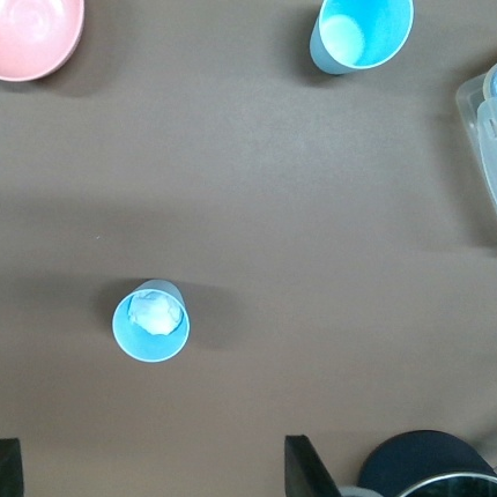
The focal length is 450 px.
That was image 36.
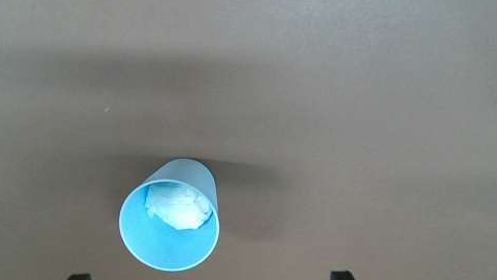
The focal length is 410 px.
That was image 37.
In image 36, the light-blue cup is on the right.
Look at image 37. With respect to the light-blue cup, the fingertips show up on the right side of the frame.
